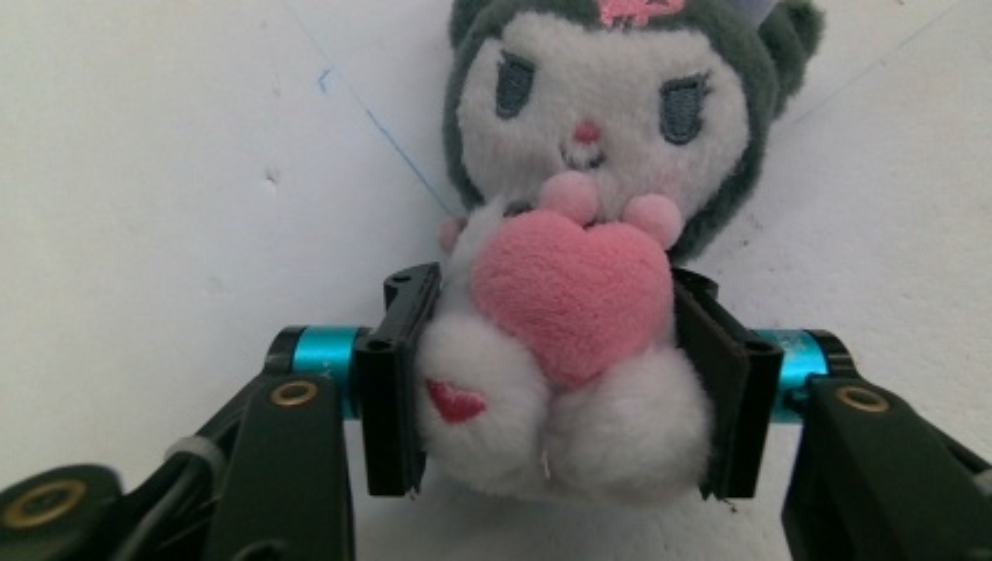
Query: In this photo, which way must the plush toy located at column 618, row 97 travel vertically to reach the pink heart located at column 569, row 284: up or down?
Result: Down.
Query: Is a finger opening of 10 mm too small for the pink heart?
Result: Yes.
